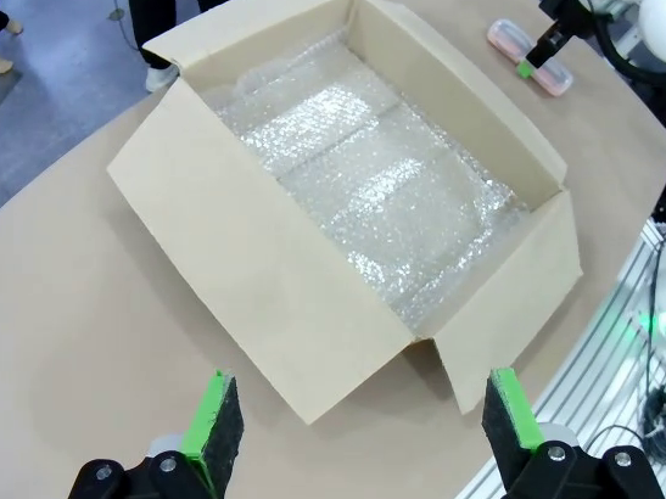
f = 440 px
<question>Give the 3D distance separating the spot at (34, 191) and the spot at (220, 134). Report lengths in inches.</question>
<answer>Roughly 10.0 in</answer>
<question>How far is the spot at (343, 363) to the spot at (56, 279), in inches?</question>
<answer>Roughly 12.6 in</answer>
<question>Would the spot at (34, 191) be farther from the viewpoint than the spot at (354, 280)? Return a boolean.</question>
<answer>True</answer>
